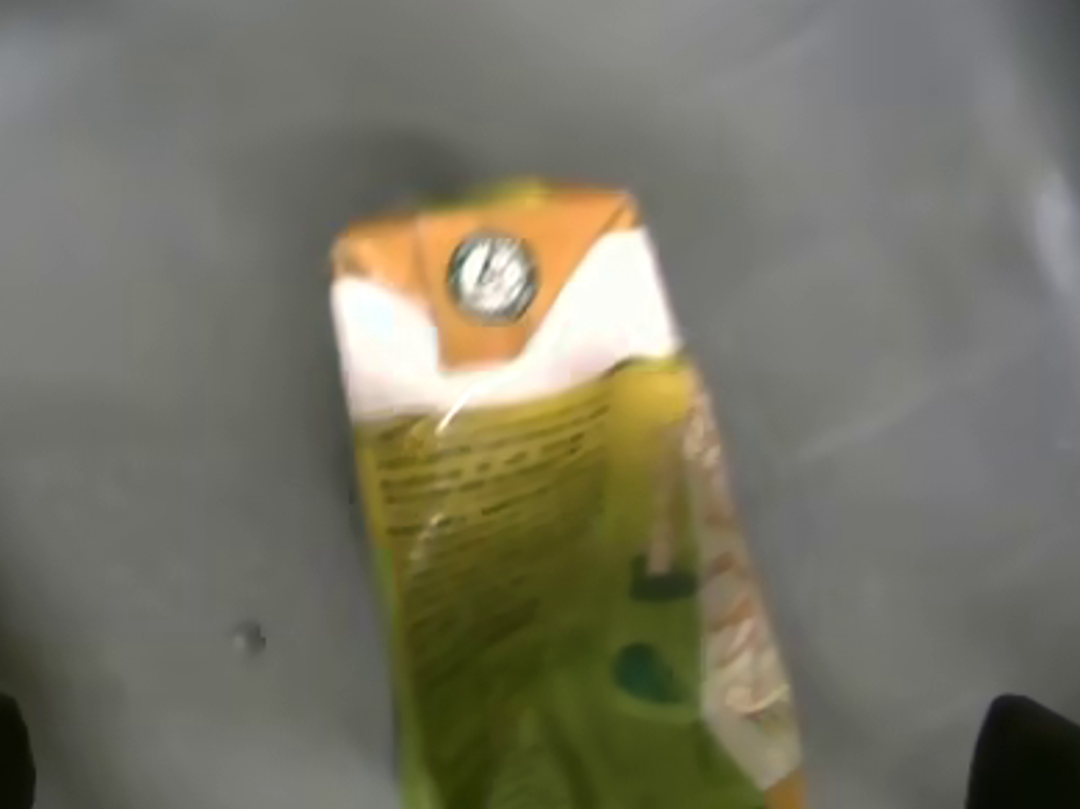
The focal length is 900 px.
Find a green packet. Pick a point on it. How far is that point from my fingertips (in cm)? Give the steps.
Where the fingertips would meet: at (477, 747), depth ≈ 9.5 cm
Green packet: at (602, 743), depth ≈ 10.9 cm
Ahead = object depth − fingertip depth = 10.9 − 9.5 = 1.4 cm
Right of the fingertips ≈ 1.5 cm
Down from the fingertips ≈ 0.5 cm
Total distance = √(ahead² + right² + down²) = √(1.4² + 1.5² + 0.5²) = 2.1 cm
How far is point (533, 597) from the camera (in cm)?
11.0
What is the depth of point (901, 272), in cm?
16.3
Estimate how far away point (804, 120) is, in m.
0.159
